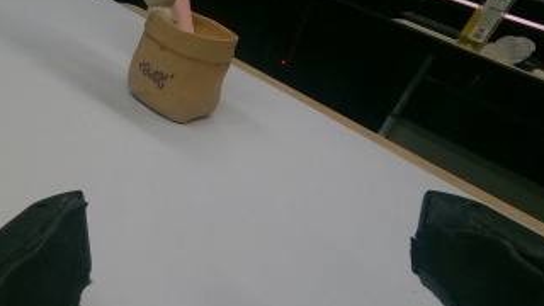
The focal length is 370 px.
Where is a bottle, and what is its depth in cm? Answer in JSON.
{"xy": [487, 9], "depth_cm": 104.8}
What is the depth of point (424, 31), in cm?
100.6
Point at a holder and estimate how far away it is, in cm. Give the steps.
Location: (181, 55)
Edge pixels: (135, 51), (221, 79)
Size in the image = √((221 − 135)² + (79 − 51)²) = 90 px
Actual size ≈ 7.6 cm
Distance = focal length × actual size ÷ size in the image = 370 × 7.6 ÷ 90 = 31.2 cm
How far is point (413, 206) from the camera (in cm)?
32.8
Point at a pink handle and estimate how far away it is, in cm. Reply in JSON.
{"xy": [184, 5], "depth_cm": 30.7}
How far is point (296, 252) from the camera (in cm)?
23.1
